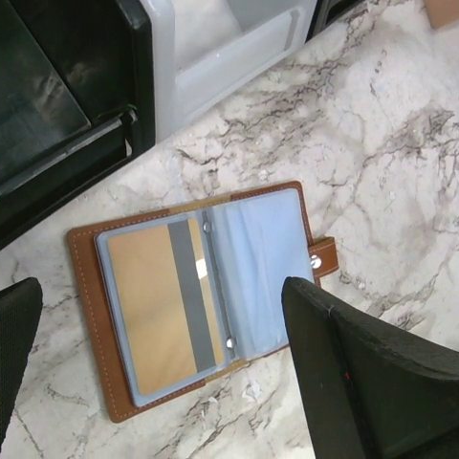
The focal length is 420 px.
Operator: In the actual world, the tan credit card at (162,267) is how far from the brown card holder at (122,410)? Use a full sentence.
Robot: The segment joining the tan credit card at (162,267) and the brown card holder at (122,410) has a length of 7.8 cm.
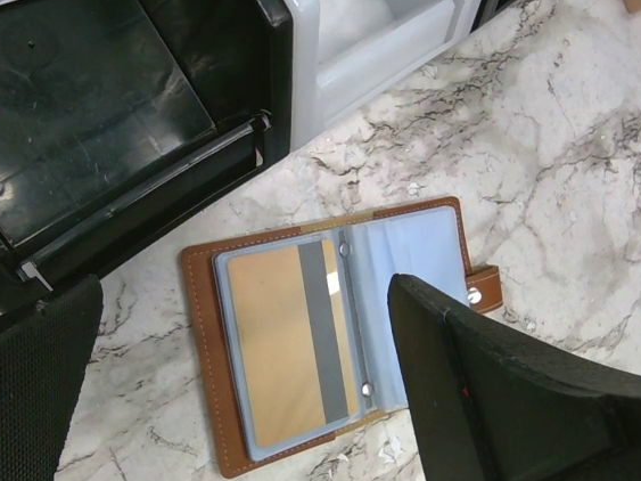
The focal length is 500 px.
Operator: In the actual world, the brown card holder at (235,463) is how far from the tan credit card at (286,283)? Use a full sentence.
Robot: The segment joining the brown card holder at (235,463) and the tan credit card at (286,283) has a length of 8.3 cm.
